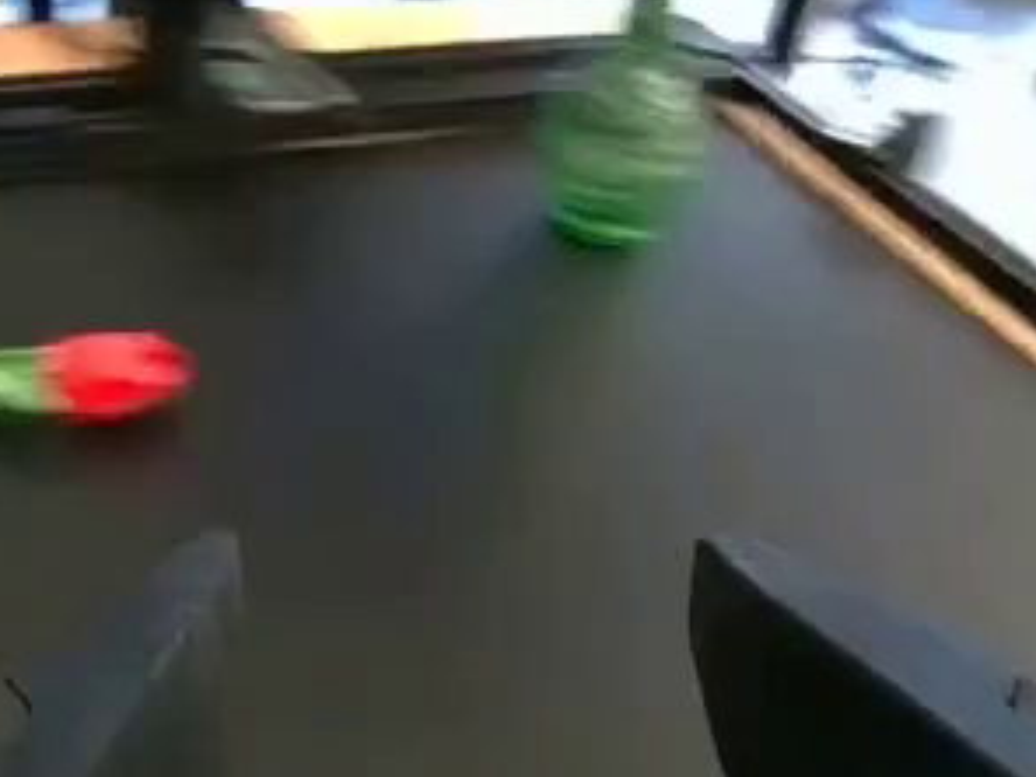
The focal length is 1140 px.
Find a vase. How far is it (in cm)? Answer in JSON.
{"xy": [621, 124], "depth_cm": 54.7}
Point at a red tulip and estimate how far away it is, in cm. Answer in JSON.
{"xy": [113, 372], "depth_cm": 42.6}
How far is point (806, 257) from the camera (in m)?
0.601
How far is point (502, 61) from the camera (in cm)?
72.4
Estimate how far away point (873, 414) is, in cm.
50.2
